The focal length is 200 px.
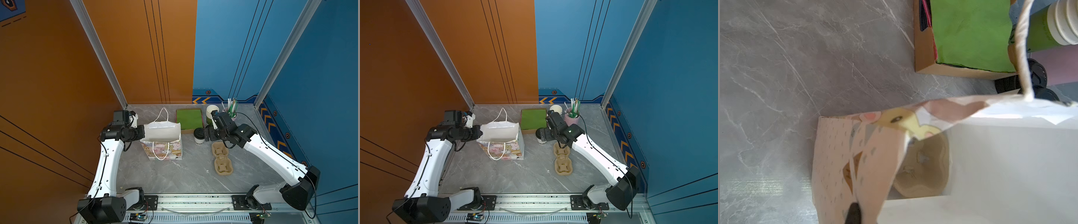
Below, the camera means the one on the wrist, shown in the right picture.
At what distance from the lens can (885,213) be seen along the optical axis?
266mm

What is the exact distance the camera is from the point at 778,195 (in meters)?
0.267

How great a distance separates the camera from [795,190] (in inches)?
10.96

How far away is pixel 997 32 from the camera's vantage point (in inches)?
17.08

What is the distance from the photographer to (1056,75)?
527 mm

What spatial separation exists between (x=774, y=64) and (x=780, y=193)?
18.1cm

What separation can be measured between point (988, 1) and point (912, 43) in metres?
0.175

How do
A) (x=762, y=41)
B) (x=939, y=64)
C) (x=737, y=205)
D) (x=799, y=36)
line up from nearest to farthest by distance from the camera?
(x=737, y=205) → (x=762, y=41) → (x=799, y=36) → (x=939, y=64)

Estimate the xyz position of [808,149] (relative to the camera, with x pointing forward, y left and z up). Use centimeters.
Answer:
(28.9, 14.2, -5.4)

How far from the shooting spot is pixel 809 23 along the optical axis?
11.76 inches

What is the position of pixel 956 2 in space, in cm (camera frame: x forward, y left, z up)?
(38.6, -10.3, 19.3)

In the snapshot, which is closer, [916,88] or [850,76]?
[850,76]

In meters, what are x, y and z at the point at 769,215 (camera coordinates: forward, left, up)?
(0.260, 0.186, -0.138)

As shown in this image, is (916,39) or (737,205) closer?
(737,205)

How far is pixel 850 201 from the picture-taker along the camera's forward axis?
10.1 centimetres

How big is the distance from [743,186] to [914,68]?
33.4cm

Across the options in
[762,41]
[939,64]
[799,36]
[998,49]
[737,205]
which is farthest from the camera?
[998,49]

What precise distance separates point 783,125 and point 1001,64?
1.372 feet

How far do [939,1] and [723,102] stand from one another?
1.259ft

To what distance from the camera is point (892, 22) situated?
0.373 m

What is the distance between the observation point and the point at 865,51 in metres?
0.344

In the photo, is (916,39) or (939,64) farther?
(916,39)

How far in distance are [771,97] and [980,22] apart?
0.399 meters
